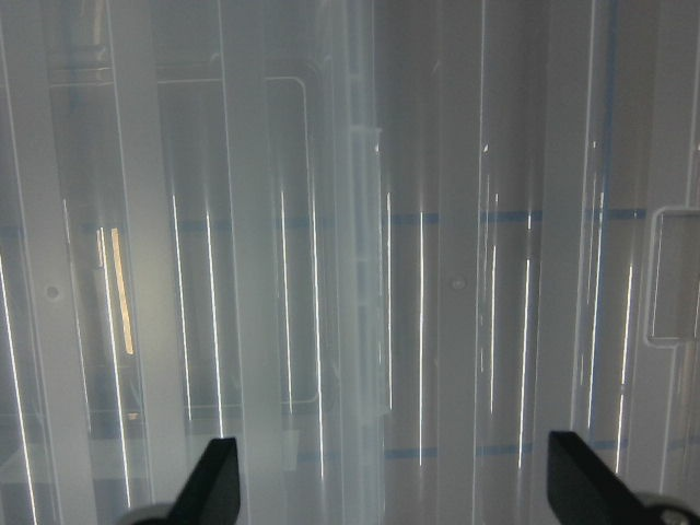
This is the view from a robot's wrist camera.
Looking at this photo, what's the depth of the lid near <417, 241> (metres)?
About 0.488 metres.
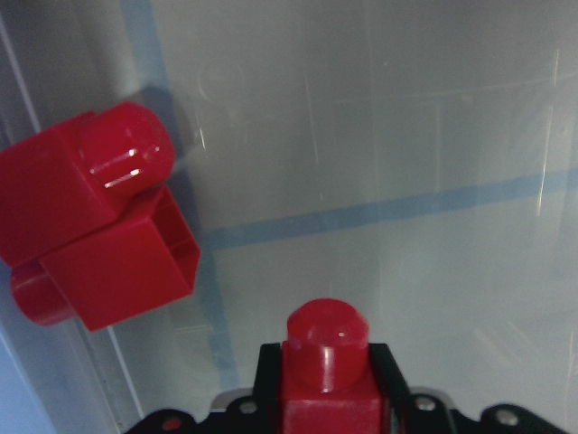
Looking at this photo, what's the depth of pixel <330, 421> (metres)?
About 0.112 metres.
